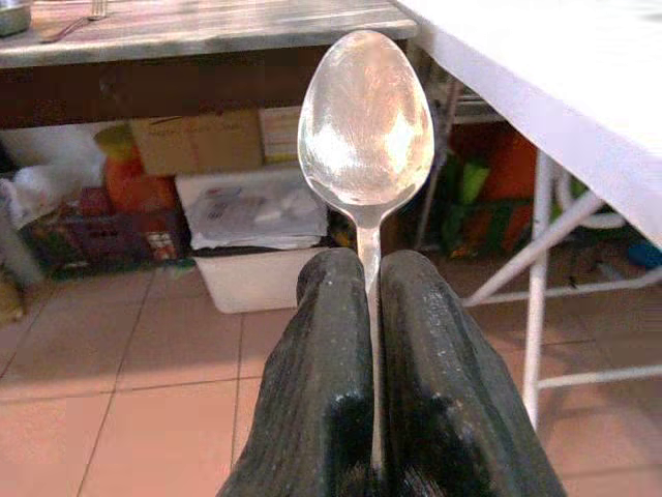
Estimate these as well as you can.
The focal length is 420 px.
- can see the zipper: NO
- spoon (x, y): (366, 118)
